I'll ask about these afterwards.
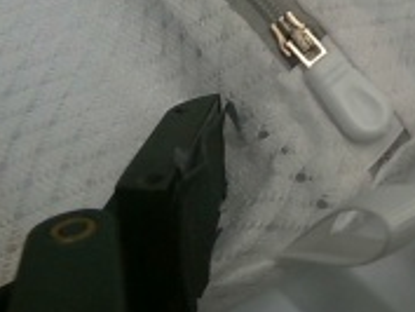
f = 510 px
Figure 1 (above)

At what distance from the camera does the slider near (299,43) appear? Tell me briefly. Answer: Around 9.5 cm.
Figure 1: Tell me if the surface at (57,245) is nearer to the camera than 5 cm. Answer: no
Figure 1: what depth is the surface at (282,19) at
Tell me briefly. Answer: Looks like 9.8 cm.
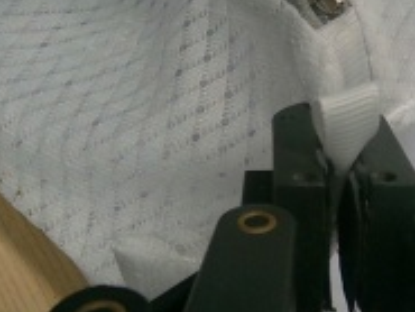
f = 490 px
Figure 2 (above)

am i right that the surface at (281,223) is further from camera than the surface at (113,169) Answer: no
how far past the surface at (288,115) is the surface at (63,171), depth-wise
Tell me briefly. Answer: It's 3.9 cm farther away.
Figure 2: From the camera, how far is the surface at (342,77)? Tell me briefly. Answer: Approximately 9.2 cm.
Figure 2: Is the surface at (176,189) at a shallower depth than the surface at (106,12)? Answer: yes
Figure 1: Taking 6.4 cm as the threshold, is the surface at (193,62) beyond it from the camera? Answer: yes
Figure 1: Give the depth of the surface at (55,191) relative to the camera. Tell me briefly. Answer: The surface at (55,191) sits about 10.9 cm away.
